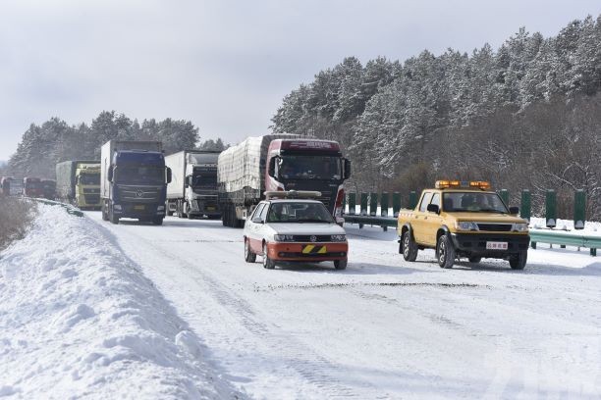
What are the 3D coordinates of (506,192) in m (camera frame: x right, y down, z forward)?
(6.61, -0.24, 27.12)

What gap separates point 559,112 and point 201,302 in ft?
200

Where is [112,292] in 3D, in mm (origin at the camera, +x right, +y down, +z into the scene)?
(-2323, 1146, 10422)

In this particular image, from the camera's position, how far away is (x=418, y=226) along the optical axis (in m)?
19.0

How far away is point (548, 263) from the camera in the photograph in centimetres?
1938

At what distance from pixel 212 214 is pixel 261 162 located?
1356 cm

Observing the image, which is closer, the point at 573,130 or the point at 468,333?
the point at 468,333

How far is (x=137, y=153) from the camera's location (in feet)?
124

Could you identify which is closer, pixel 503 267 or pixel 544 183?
pixel 503 267

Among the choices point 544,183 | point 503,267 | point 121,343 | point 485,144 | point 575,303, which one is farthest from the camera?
point 485,144

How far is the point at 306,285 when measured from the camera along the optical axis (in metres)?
13.8

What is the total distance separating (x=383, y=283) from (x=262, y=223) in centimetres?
421

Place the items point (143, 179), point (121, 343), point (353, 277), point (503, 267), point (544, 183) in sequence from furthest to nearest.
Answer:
point (544, 183), point (143, 179), point (503, 267), point (353, 277), point (121, 343)

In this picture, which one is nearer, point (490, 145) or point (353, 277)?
point (353, 277)

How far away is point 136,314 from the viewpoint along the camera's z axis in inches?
344

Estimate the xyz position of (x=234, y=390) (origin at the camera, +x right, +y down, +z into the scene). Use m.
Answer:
(-0.49, 1.42, 6.27)

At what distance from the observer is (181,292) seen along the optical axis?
12.5 metres

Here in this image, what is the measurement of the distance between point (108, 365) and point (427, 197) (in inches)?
537

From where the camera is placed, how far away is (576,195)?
75.6 ft

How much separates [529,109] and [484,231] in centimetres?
5890

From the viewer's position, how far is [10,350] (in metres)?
7.34

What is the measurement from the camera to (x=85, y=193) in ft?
194

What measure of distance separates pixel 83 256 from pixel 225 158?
24.5 m
